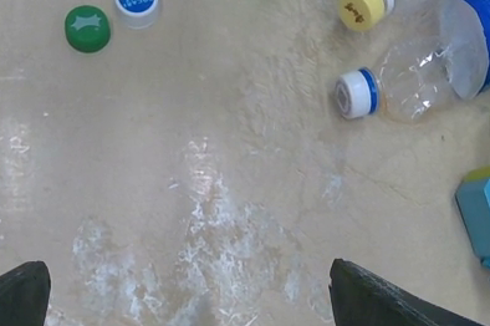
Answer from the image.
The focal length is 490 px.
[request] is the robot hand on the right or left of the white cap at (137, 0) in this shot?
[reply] right
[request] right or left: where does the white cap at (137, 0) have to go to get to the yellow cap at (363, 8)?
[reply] right
